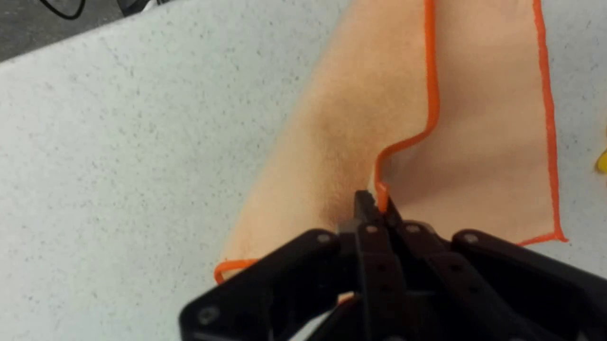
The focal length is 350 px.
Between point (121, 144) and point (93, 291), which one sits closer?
point (121, 144)

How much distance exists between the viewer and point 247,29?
0.221 m

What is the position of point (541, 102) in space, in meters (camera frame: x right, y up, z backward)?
(0.168, 0.049, -0.247)

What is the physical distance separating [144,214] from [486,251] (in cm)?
23.2

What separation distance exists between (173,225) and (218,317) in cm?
19.5

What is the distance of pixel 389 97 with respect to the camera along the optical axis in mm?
231

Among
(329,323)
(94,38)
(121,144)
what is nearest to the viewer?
(329,323)

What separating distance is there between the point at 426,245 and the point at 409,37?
15.6 centimetres

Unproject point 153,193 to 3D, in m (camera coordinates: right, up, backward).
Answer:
(-0.111, -0.017, -0.254)

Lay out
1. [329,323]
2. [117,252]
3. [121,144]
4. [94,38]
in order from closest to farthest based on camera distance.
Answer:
[329,323] → [94,38] → [121,144] → [117,252]

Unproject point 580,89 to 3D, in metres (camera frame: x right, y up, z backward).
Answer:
(0.195, 0.058, -0.247)

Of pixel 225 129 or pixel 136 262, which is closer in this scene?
pixel 225 129

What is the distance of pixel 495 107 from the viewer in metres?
0.246

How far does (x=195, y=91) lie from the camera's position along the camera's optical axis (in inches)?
9.12

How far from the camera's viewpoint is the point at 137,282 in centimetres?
28.0

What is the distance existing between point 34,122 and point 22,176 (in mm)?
42

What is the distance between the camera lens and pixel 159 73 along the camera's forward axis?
8.93 inches

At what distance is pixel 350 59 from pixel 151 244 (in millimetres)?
201

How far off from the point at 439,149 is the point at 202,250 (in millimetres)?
197

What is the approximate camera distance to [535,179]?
269mm

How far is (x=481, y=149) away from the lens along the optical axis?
0.257 m

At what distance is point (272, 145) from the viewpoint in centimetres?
24.7

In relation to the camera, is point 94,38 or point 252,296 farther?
point 94,38
